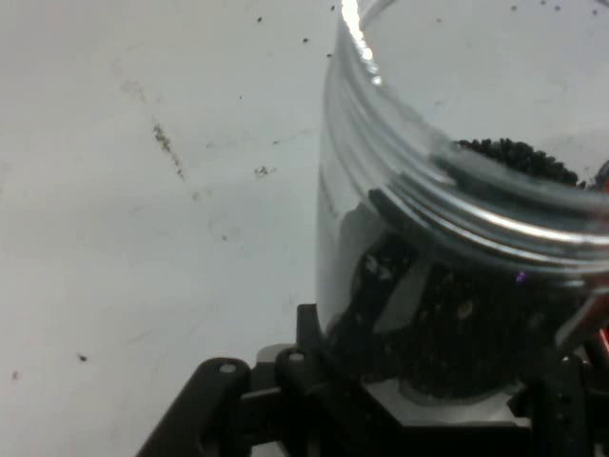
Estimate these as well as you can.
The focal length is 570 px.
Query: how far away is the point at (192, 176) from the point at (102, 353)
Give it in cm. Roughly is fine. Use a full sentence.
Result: The distance of the point at (102, 353) from the point at (192, 176) is about 10 cm.
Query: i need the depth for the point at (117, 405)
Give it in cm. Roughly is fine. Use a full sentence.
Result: The range from the camera to the point at (117, 405) is 26 cm.
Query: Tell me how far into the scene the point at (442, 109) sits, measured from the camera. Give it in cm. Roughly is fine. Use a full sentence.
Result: The distance between the camera and the point at (442, 109) comes out to 31 cm.
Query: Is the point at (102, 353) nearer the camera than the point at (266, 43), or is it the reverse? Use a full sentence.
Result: In the comparison between the point at (102, 353) and the point at (266, 43), the closer to the camera is the point at (102, 353).
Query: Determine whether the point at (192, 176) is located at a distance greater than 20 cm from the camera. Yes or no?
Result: yes
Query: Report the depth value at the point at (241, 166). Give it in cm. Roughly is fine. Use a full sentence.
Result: The point at (241, 166) lies at roughly 31 cm from the camera.
